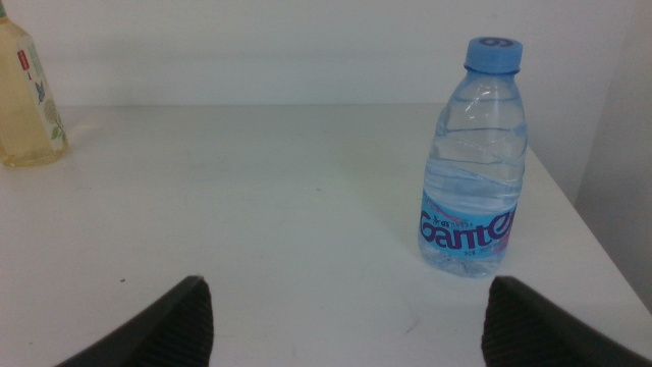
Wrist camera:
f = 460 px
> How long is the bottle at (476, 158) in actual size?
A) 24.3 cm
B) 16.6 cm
B
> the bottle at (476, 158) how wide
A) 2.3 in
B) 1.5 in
A
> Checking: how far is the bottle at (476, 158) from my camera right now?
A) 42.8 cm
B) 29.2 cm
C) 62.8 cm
B
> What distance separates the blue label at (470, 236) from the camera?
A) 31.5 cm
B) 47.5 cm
A
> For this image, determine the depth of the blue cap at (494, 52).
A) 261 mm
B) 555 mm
A
